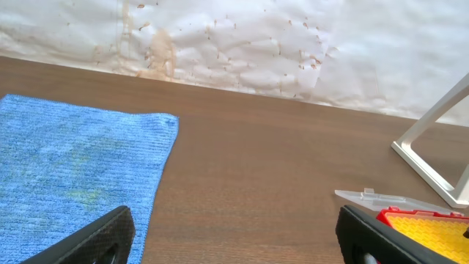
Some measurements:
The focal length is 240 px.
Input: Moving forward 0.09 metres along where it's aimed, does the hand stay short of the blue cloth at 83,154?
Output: yes
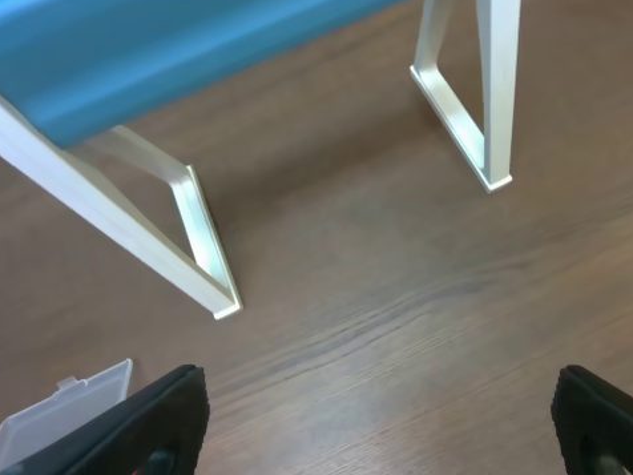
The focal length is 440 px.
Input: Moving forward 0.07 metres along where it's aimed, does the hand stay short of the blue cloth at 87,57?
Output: yes
